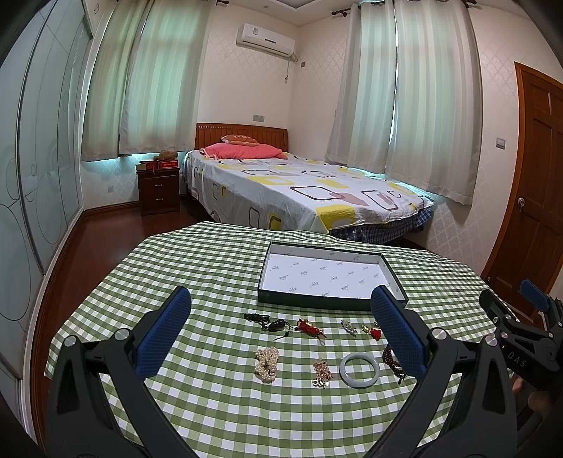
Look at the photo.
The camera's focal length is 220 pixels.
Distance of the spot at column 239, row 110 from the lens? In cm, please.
~246.9 cm.
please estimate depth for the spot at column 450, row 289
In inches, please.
~18.8 in.
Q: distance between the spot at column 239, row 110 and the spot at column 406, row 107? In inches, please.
~77.7 in.
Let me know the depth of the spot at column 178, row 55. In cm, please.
~162.2 cm.
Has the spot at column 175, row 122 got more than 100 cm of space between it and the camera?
Yep.
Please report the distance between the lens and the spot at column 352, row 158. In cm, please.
~208.2 cm.
